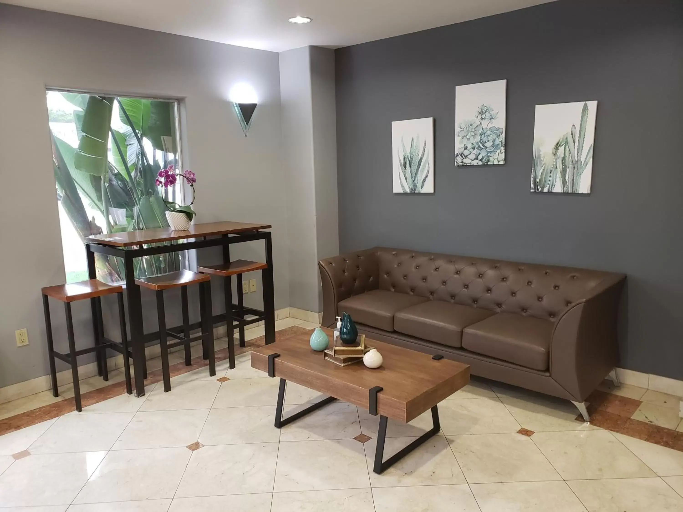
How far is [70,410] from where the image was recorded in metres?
3.22

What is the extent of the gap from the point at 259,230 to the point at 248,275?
47 centimetres

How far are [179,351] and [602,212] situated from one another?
3351 mm

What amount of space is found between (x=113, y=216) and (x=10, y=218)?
741mm

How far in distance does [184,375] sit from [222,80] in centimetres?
245

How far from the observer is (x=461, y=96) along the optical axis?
3922mm

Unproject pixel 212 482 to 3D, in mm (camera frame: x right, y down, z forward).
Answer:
(-617, 1083, 2447)

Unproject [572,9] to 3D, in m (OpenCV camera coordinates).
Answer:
(1.50, -1.60, 3.32)

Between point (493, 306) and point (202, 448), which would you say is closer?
point (202, 448)

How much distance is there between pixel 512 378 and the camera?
3125mm

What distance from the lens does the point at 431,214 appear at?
427 cm

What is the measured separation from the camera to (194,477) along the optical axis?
8.18ft

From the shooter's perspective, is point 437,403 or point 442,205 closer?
point 437,403

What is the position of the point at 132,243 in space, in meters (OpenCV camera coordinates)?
(-1.31, -0.08, 3.21)

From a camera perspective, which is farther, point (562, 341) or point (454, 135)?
point (454, 135)

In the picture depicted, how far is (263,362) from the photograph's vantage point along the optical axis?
2.87 metres

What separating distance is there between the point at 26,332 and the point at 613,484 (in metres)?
3.56

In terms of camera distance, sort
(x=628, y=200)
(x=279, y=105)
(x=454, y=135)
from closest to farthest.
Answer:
(x=628, y=200)
(x=454, y=135)
(x=279, y=105)

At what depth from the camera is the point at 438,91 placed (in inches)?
160

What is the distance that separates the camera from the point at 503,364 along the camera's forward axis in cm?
316

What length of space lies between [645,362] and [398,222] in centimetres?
214

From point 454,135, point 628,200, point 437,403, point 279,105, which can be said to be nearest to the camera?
point 437,403

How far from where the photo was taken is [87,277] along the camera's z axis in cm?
377
